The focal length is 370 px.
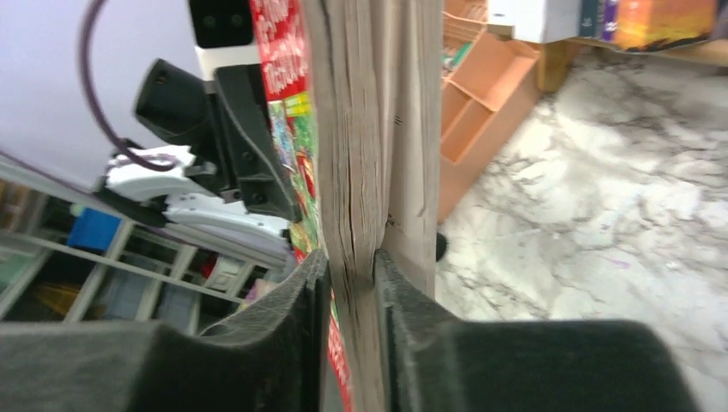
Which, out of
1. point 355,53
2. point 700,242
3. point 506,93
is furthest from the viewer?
point 506,93

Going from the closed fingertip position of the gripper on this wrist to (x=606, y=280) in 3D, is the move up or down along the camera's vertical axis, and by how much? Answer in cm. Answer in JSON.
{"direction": "down", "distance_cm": 4.3}

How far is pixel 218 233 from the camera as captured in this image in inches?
28.93

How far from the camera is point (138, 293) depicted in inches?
88.89

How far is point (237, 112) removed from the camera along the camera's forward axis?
9.56 inches

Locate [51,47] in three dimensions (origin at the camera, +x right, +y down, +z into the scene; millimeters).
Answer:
(-542, -277, 636)

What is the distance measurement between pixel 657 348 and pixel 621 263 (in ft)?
1.12

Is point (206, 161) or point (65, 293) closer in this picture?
point (206, 161)

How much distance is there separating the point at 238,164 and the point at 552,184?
320 millimetres

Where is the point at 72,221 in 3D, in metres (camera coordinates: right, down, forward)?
(-1.649, 0.071, 2.067)

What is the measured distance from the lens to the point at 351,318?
0.14 meters

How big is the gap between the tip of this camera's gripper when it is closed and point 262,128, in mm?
130

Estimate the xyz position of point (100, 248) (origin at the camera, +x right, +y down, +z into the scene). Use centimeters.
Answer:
(-149.3, 22.5, 206.8)

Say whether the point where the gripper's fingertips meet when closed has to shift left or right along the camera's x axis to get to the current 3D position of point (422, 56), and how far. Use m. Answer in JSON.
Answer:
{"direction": "right", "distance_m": 0.022}

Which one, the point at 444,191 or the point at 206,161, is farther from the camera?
the point at 444,191

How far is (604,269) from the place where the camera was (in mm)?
321

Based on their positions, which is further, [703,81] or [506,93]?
[506,93]

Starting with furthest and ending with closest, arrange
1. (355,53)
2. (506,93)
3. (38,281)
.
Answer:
(38,281) > (506,93) > (355,53)

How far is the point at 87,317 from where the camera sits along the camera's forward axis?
2.06m

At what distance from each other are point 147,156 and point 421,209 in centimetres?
45.9

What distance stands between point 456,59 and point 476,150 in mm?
218

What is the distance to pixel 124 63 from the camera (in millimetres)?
673

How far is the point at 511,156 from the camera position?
46.3 cm

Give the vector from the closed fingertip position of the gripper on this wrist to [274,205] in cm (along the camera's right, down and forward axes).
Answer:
(-5.7, -2.1, 10.4)

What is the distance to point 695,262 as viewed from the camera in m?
0.27

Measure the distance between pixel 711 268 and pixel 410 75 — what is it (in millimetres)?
289

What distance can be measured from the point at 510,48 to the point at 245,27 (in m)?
0.36
